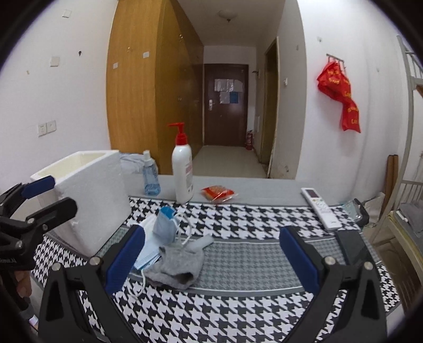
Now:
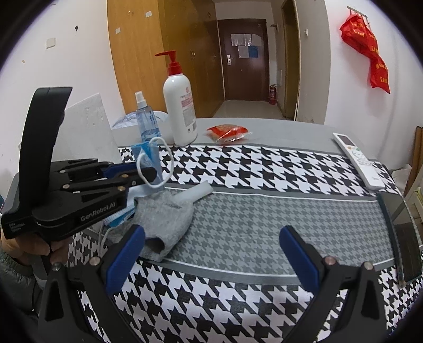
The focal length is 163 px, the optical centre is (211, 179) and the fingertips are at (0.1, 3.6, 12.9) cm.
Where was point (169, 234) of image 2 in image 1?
[195, 270]
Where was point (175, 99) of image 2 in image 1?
[181, 166]
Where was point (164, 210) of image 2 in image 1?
[185, 255]
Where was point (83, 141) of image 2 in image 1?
[105, 192]
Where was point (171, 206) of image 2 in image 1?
[190, 252]
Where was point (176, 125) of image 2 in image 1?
[180, 187]
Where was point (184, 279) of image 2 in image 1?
[204, 298]
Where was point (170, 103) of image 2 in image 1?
[177, 170]
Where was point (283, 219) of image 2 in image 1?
[263, 257]
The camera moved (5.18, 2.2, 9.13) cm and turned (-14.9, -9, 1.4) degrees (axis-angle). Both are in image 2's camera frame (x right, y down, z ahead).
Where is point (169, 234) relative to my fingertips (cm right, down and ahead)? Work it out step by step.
Same point in image 1: (195, 270)
Lens distortion: noticeable, but triangulation still works here
Corrected for the turn = (195, 270) rotated by (14.9, 9, -1.4) degrees = (223, 220)
Disparity in x = 223 − 169 = 54 px
Pixels from centre = 223 − 211 = 12 px
Depth = (focal length × move right − pixels from centre × move ahead) ÷ disparity = (163 × 5.18 − 12 × 9.13) ÷ 54 = (844.34 − 109.56) ÷ 54 = 734.78 ÷ 54 = 13.6 cm
Right of the camera ≈ -3.8 cm
Down from the camera ≈ 5.0 cm
From the fingertips = (right, down, depth) − fingertips = (-3.8, 5.0, 13.6) − (0.1, 3.6, 12.9) = (-3.9, 1.4, 0.7) cm
Between the fingers? maybe
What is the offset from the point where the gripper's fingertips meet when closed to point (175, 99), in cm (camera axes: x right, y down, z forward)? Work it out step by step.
Same point in image 1: (181, 166)
Lens distortion: too large to triangulate
Depth ≈ 26.2 cm
Right of the camera ≈ -6.5 cm
Down from the camera ≈ -14.6 cm
From the fingertips = (right, down, depth) − fingertips = (-6.5, -14.6, 26.2) − (0.1, 3.6, 12.9) = (-6.6, -18.2, 13.3) cm
Between the fingers? no
